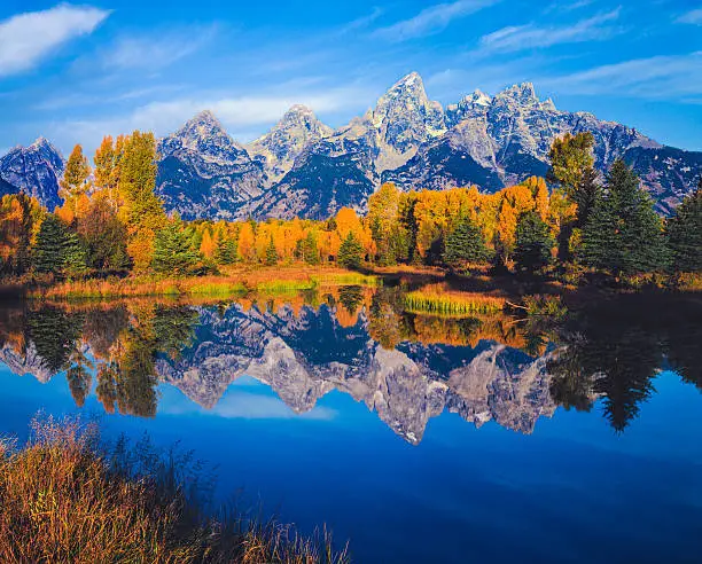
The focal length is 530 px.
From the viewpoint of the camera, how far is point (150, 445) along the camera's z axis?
38.1 ft

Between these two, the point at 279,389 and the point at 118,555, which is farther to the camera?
the point at 279,389

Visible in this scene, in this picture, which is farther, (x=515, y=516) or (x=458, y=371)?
(x=458, y=371)

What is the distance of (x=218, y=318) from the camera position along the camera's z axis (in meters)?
35.9

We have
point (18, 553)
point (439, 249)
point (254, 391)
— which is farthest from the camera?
point (439, 249)

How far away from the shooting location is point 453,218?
76375 mm

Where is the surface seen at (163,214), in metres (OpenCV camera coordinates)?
(-20.98, -7.51, 59.69)

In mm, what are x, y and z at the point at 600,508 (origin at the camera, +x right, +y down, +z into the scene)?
(4175, 3791, 8930)

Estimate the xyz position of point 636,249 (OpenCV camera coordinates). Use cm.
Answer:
(2000, -229, 3744)

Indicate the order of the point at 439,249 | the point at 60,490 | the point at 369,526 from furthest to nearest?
the point at 439,249 > the point at 369,526 > the point at 60,490

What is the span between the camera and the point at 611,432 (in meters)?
12.8

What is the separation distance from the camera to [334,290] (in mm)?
58344

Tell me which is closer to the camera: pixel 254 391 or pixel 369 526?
pixel 369 526

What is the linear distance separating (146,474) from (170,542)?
12.7ft

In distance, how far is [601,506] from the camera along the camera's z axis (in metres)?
9.02

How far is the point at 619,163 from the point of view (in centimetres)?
4084

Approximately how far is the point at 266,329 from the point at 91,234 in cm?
3103

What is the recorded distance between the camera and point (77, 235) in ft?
171

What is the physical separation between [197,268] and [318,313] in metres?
23.8

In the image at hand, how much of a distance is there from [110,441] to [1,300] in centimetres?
3971

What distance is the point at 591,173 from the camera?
160 ft

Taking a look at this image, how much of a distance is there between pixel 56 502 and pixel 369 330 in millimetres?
24751

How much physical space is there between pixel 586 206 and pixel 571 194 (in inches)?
93.2
